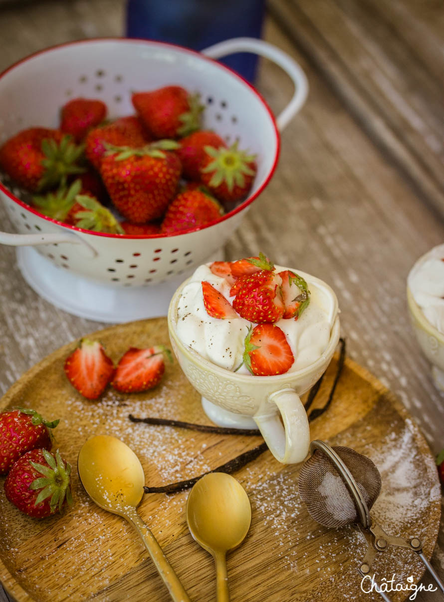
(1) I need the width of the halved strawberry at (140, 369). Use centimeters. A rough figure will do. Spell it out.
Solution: three centimetres
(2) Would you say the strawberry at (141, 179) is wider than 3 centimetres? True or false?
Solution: true
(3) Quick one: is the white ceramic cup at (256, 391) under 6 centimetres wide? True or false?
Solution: false
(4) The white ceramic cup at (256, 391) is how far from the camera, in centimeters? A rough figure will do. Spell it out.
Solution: forty-eight centimetres
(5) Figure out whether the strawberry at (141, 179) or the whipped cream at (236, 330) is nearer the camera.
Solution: the whipped cream
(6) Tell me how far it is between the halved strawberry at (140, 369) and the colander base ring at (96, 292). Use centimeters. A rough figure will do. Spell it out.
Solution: nine centimetres
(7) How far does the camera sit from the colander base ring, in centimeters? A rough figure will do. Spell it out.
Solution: sixty-two centimetres
